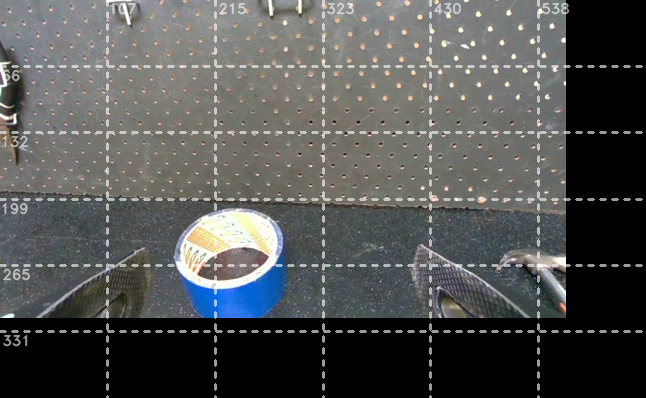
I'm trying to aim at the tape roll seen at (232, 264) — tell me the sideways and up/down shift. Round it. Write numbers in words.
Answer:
left five centimetres, down fifteen centimetres
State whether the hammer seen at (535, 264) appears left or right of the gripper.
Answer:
right
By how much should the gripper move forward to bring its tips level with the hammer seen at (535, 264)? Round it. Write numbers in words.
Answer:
eleven centimetres
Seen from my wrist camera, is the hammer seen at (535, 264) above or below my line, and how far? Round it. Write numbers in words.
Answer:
down thirteen centimetres
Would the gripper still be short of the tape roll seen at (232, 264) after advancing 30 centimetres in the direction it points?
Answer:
nope
